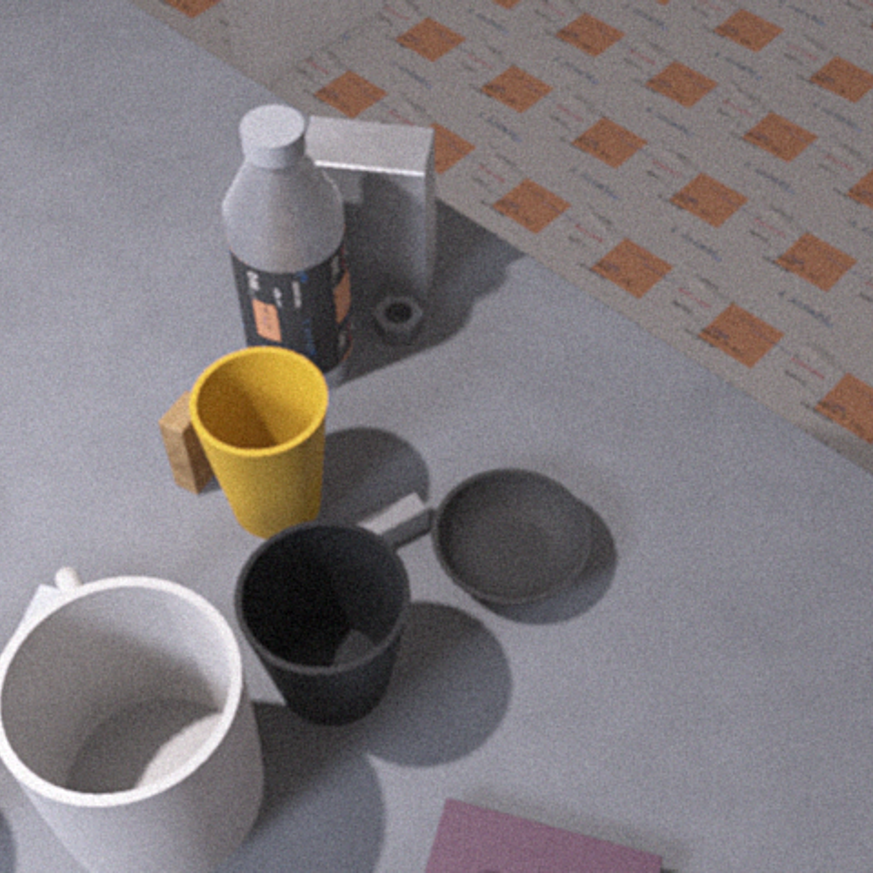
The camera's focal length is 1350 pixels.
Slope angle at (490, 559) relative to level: 0°
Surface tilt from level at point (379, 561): 81°
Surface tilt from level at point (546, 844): 0°
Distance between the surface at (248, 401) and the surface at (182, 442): 0.039 m
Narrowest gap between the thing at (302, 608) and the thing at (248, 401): 0.035 m
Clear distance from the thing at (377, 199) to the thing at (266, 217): 0.020 m
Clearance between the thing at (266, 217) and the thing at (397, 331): 0.015 m
